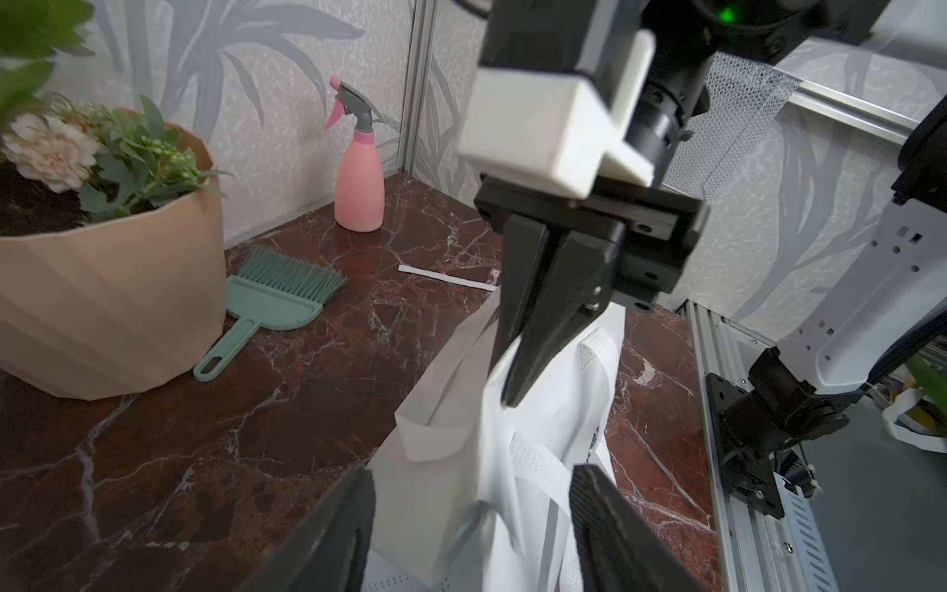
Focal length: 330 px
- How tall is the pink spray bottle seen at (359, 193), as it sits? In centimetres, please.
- ~18.5 cm
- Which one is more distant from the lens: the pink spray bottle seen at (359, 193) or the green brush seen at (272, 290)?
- the pink spray bottle
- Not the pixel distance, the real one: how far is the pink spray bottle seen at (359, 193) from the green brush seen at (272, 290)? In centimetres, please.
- ~20.5 cm
